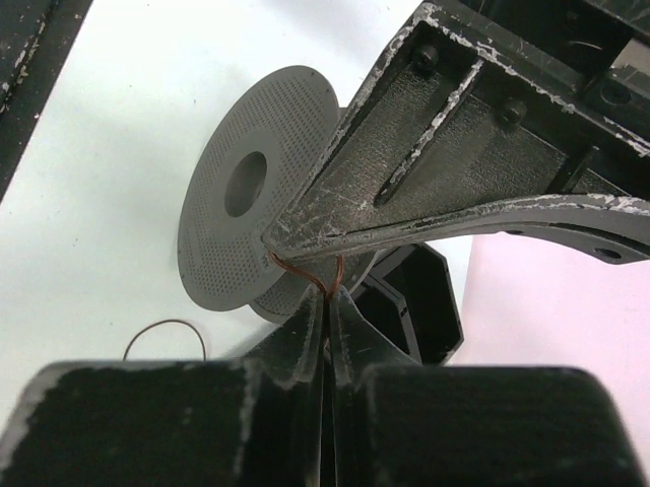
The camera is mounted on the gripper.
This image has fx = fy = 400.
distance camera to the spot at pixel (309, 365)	75mm
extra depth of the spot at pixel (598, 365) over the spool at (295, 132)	316mm
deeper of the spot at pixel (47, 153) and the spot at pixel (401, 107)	the spot at pixel (47, 153)
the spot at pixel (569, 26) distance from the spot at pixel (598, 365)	643mm
